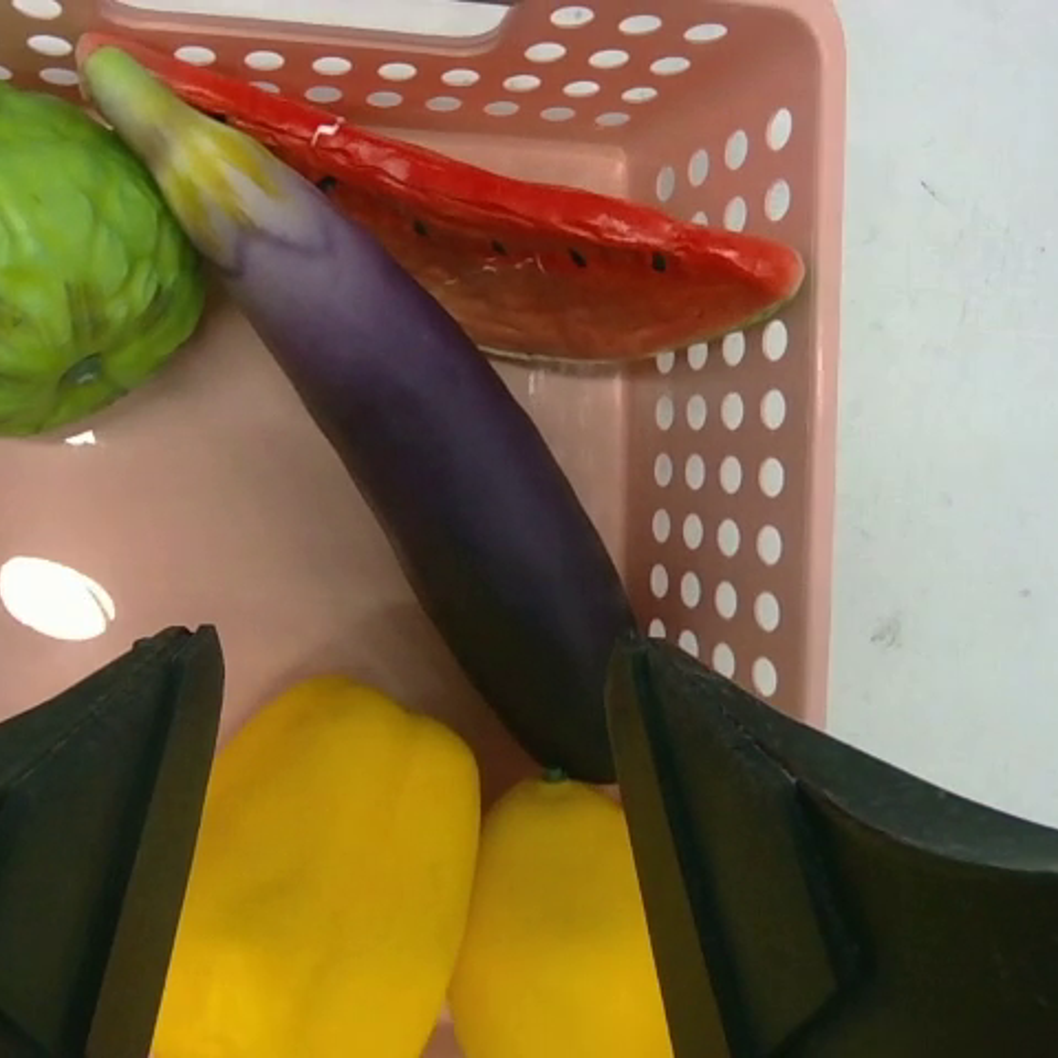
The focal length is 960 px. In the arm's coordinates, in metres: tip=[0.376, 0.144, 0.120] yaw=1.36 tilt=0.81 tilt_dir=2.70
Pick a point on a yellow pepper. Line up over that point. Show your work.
Yellow pepper: at (322, 915)
Where the gripper would land: (321, 562)
Offset right in the image ≈ -0.008 m
Offset up in the image ≈ -0.066 m
Image right, in the arm's axes = (cos(yaw), sin(yaw)) = (cos(1.36), sin(1.36)) = (0.209, 0.978)
Image up, in the arm's axes = (-sin(yaw), cos(yaw)) = (-0.978, 0.209)
Move = offset right × image right + offset up × image up = -0.008 × (0.209, 0.978) + (-0.066) × (-0.978, 0.209) = (0.063, -0.022) m
Target = tip + move = (0.376, 0.144) + (0.063, -0.022) = (0.439, 0.122) m
Length of the move = √(0.063² + (-0.022)²) = 0.067 m
Lined up before the move (within 0.02 m)? 0.067 ≥ 0.02, so no
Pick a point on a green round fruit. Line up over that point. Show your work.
Green round fruit: at (5, 274)
Where the gripper would land: (321, 562)
Offset right in the image ≈ -0.064 m
Offset up in the image ≈ 0.061 m
Image right, in the arm's axes = (cos(yaw), sin(yaw)) = (cos(1.36), sin(1.36)) = (0.209, 0.978)
Image up, in the arm's axes = (-sin(yaw), cos(yaw)) = (-0.978, 0.209)
Move = offset right × image right + offset up × image up = -0.064 × (0.209, 0.978) + 0.061 × (-0.978, 0.209) = (-0.073, -0.050) m
Target = tip + move = (0.376, 0.144) + (-0.073, -0.050) = (0.303, 0.094) m
Length of the move = √((-0.073)² + (-0.050)²) = 0.088 m
Lined up before the move (within 0.02 m)? 0.088 ≥ 0.02, so no
